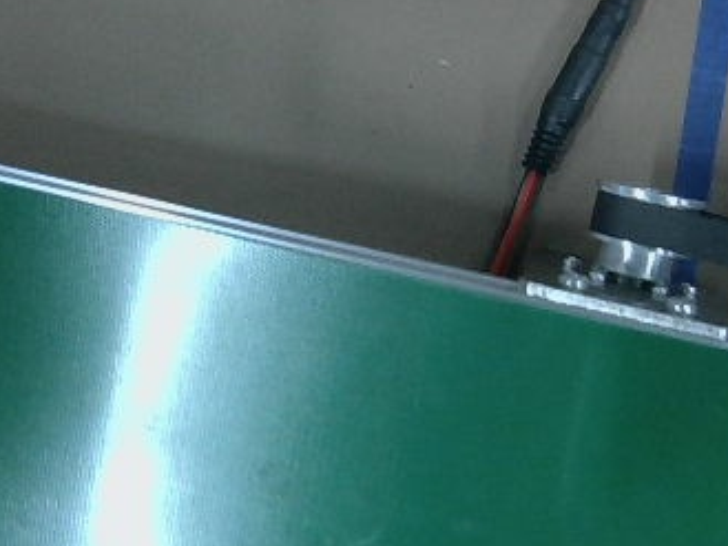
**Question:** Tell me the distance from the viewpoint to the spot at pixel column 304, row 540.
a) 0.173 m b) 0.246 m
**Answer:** b) 0.246 m

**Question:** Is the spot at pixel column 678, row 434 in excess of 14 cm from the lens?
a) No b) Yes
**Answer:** b) Yes

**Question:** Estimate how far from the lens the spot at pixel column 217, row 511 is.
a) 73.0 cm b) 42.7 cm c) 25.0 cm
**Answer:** c) 25.0 cm

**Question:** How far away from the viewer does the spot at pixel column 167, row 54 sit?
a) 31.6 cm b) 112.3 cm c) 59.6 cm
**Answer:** a) 31.6 cm

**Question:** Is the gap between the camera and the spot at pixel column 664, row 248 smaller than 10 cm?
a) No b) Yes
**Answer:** a) No

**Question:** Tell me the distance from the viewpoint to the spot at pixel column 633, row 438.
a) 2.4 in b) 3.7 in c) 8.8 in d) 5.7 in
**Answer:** c) 8.8 in

